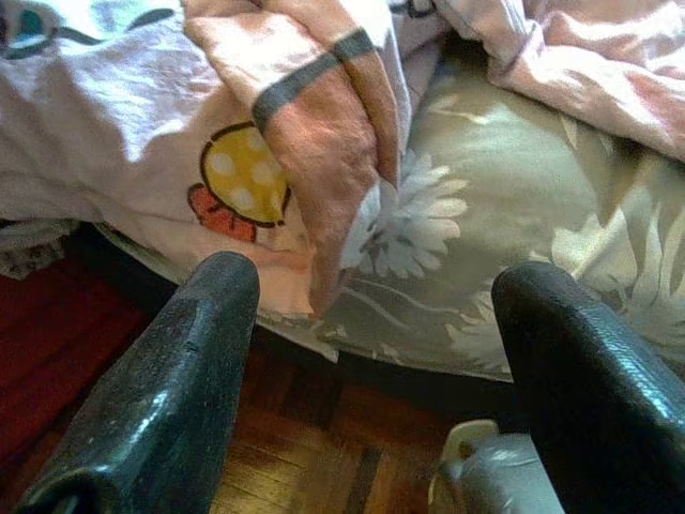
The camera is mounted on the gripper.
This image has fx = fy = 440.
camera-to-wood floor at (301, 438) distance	59.6 centimetres
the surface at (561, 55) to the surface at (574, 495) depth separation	18.6 centimetres
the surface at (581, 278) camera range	24.8 centimetres
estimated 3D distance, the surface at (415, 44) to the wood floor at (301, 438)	52.3 centimetres
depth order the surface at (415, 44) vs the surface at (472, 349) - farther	the surface at (472, 349)
